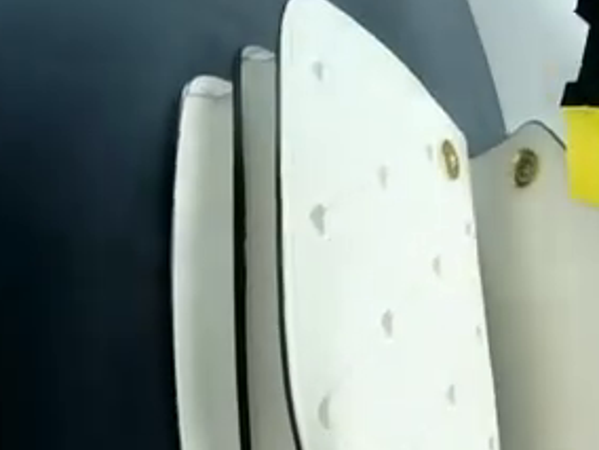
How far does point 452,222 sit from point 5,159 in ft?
0.56

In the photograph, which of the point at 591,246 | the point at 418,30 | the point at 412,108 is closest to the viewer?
the point at 591,246

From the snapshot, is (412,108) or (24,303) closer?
(24,303)

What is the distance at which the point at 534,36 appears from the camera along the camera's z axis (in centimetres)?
45.5

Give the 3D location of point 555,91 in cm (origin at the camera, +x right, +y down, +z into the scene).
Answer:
(26.1, -15.9, 40.7)

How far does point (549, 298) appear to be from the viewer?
17.2cm

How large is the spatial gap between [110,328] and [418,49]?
343 mm

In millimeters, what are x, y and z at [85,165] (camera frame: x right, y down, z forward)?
(-72, -24, 140)

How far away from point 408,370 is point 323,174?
0.07m

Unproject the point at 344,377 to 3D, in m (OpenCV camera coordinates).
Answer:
(0.012, 0.040, 0.112)

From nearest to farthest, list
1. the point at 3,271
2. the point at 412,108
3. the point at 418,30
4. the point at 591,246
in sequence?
the point at 3,271 < the point at 591,246 < the point at 412,108 < the point at 418,30

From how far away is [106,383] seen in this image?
0.388ft

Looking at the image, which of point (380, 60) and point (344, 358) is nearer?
point (344, 358)

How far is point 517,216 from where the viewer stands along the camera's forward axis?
195 millimetres

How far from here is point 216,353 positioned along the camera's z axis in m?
0.14

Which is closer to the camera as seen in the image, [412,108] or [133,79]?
[133,79]

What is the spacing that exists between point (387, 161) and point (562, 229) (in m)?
0.09

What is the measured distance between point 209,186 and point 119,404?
0.08 metres

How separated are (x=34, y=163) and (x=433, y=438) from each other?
0.16 m

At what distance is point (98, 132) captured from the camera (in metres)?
0.15

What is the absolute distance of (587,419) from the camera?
0.478 feet

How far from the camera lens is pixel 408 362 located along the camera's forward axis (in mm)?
132

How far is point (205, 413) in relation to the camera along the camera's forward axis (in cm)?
13.1
